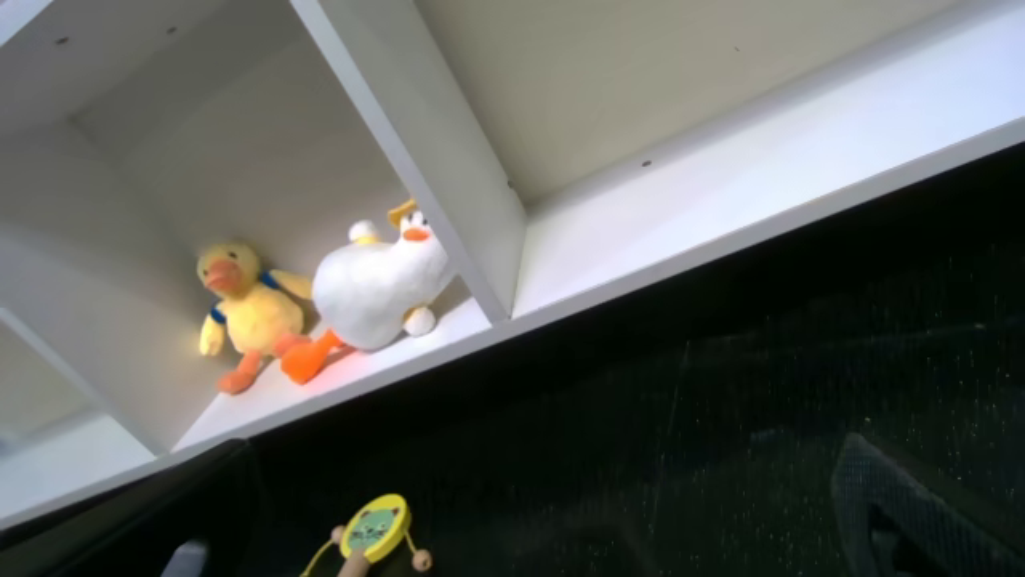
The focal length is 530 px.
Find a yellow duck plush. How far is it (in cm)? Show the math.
Pixel: (258, 311)
Opposite edges: (253, 252), (253, 380)
Span in pixels = 380 - 252 = 128 px
Real span ≈ 11.9 cm
Depth = focal length * real span / span in pixels = 530 * 11.9 / 128 = 49.3 cm
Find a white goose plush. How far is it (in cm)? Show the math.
Pixel: (378, 281)
Opposite edges: (338, 248), (380, 347)
Span in pixels = sqrt((380 - 338)^2 + (347 - 248)^2) = 108 px
Real span ≈ 7.6 cm
Depth = focal length * real span / span in pixels = 530 * 7.6 / 108 = 37.3 cm
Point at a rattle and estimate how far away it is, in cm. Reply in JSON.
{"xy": [375, 531], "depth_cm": 35.1}
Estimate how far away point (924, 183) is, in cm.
37.8
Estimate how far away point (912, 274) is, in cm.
31.7
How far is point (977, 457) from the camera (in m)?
0.219
